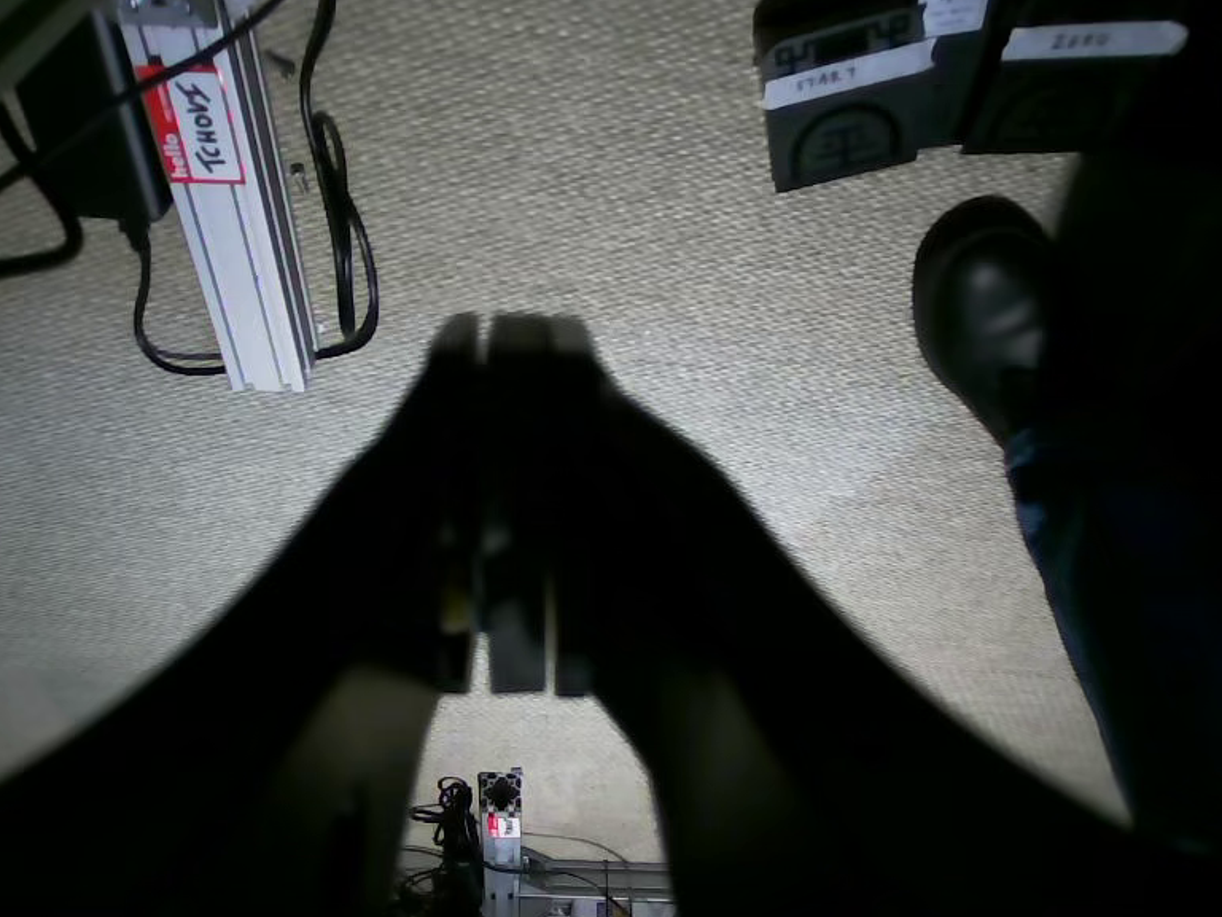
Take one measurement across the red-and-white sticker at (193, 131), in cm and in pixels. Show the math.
Physical size ≈ 5.1 cm
Endpoints: (156, 140), (232, 122)
Size in pixels = √((232 - 156)² + (140 - 122)²) = 78 px
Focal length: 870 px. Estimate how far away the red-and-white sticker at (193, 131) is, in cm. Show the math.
Distance from the camera = focal length · physical size / size in pixels = 870 · 5.1 / 78 = 56.9 cm
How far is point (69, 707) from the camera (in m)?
1.26
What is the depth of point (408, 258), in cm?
72.1
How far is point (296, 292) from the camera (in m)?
0.66
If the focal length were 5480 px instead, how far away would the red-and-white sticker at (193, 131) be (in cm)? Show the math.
Distance from the camera = focal length · physical size / size in pixels = 5480 · 5.1 / 78 = 358.3 cm
